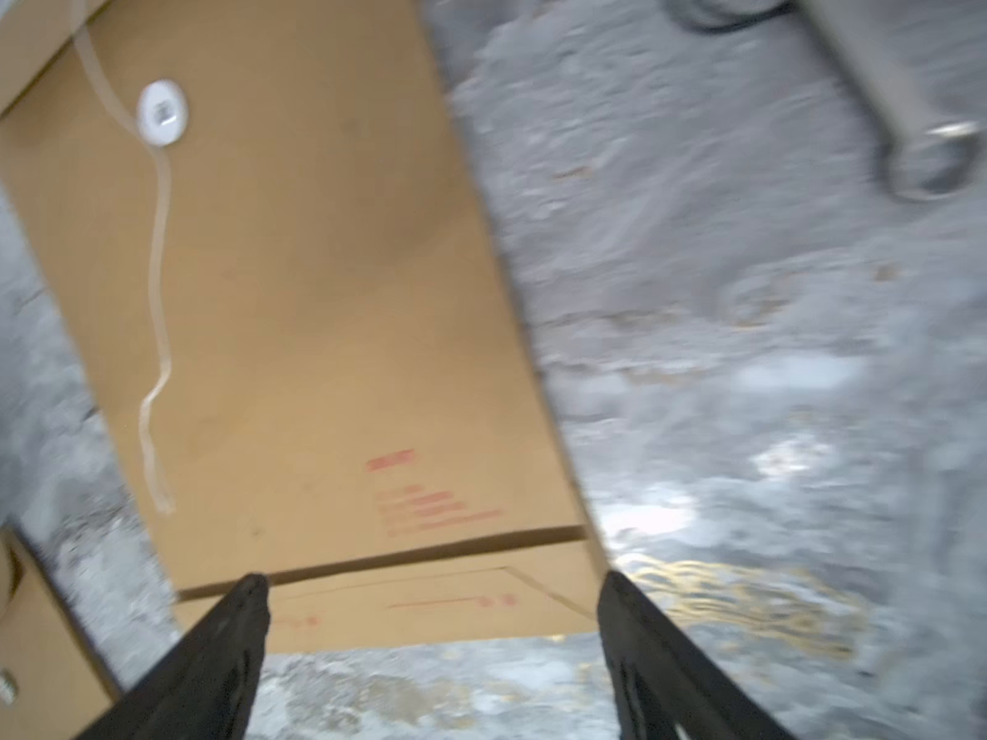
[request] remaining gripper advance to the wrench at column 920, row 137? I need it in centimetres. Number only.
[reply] 6.6
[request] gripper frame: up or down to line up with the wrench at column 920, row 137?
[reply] up
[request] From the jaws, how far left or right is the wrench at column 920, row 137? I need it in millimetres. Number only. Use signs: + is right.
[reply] 132
